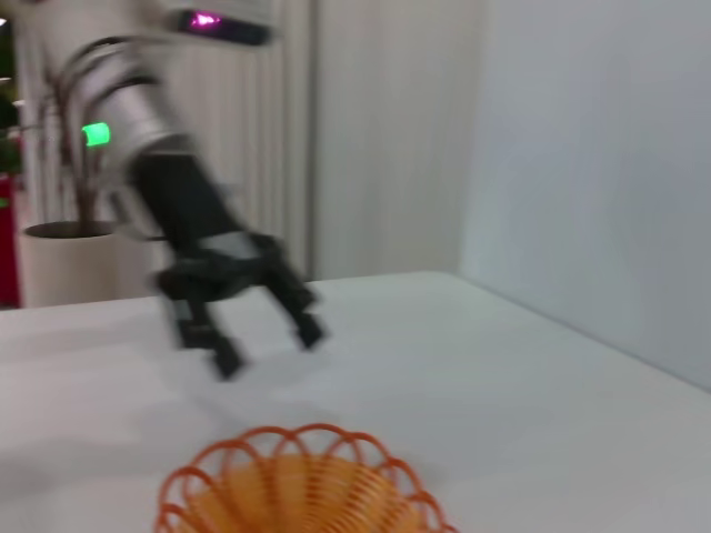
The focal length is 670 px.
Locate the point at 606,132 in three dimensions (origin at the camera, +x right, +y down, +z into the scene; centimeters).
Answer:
(23.4, -13.0, 65.2)

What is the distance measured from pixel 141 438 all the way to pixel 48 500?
3.19 inches

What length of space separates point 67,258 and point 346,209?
42.20 inches

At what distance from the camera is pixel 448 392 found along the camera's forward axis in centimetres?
54.1

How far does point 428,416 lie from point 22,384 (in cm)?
32.8

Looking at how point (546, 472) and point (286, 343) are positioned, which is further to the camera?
point (286, 343)

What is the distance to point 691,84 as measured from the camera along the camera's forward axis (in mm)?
565

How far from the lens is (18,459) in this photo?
435 millimetres

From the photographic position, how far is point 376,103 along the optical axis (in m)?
1.35

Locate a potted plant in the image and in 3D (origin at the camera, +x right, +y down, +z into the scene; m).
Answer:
(61, 250), at (-0.936, -0.054, 2.111)

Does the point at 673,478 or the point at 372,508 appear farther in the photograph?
the point at 673,478

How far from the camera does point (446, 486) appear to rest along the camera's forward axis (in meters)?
0.41

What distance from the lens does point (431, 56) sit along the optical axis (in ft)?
3.67

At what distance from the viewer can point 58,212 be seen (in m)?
2.45

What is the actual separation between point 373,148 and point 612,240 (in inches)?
30.68

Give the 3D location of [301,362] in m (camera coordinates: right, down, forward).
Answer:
(-0.054, 0.084, 0.599)

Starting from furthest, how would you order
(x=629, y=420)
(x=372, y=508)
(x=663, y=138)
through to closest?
(x=663, y=138) → (x=629, y=420) → (x=372, y=508)

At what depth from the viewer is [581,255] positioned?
2.266ft

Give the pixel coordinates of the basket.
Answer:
(300, 435)
